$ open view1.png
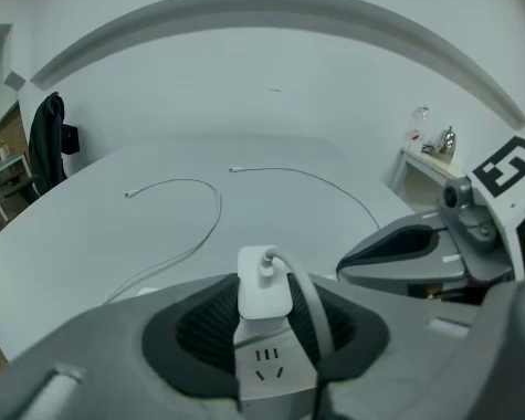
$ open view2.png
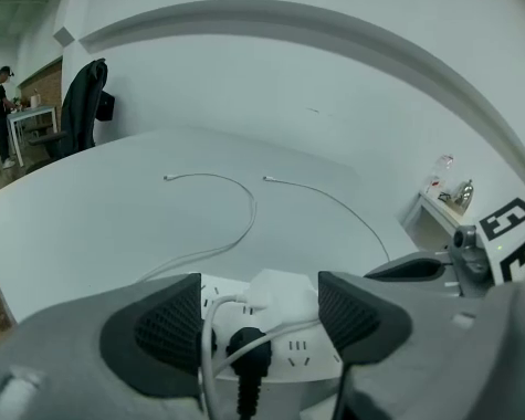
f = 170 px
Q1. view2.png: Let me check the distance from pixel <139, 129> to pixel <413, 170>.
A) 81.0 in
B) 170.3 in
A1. A) 81.0 in

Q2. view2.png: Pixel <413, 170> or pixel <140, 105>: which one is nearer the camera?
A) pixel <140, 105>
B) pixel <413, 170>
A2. B) pixel <413, 170>

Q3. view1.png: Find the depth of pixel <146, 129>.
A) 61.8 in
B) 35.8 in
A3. B) 35.8 in

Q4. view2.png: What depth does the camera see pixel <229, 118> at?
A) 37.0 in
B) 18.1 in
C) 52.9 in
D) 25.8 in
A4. A) 37.0 in

